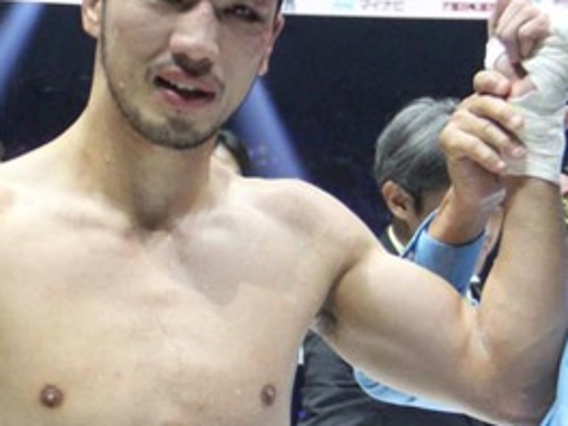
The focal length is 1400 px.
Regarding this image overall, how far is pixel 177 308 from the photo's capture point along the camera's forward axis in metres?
1.45

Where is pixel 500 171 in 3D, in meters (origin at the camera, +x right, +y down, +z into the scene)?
(0.25, -0.05, 1.63)

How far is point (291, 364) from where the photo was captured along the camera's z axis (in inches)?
59.8

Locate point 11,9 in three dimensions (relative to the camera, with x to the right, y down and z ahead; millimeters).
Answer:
(-1944, -1453, 9998)

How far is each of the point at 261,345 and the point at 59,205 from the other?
26cm

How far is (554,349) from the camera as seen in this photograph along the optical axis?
5.42 ft

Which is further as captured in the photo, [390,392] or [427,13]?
[427,13]

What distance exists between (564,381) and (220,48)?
57 centimetres

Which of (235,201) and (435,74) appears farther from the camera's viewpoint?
(435,74)

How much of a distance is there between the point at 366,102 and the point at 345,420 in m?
8.48

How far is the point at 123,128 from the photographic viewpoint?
4.85ft

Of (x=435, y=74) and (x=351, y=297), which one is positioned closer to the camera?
(x=351, y=297)

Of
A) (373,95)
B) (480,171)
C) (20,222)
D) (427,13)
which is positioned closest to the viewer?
(20,222)

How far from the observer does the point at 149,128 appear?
4.68 ft

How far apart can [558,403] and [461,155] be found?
1.00 ft

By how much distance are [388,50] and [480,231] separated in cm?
950

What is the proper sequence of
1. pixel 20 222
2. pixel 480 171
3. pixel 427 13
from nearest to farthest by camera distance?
pixel 20 222
pixel 480 171
pixel 427 13

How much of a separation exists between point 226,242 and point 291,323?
0.11 metres

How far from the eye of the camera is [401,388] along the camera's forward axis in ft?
5.41

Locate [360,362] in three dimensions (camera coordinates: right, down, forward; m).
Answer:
(0.09, 0.17, 1.63)

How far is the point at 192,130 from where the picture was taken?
144cm

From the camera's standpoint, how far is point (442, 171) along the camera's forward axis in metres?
2.70

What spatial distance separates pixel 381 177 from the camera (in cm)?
284
